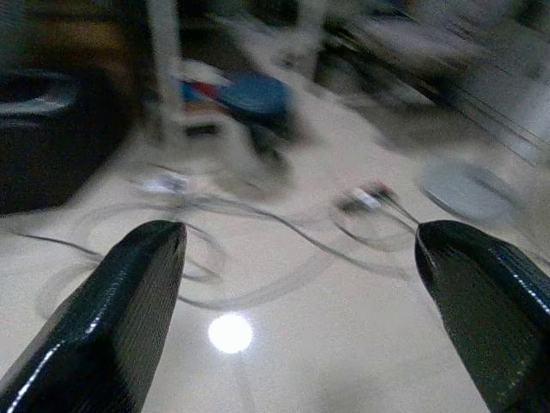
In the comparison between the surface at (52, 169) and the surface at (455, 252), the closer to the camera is the surface at (455, 252).
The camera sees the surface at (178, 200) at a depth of 1117 millimetres.
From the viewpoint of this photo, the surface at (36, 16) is 852 millimetres away.
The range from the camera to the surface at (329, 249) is 1031 millimetres.
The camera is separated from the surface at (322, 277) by 961 millimetres.
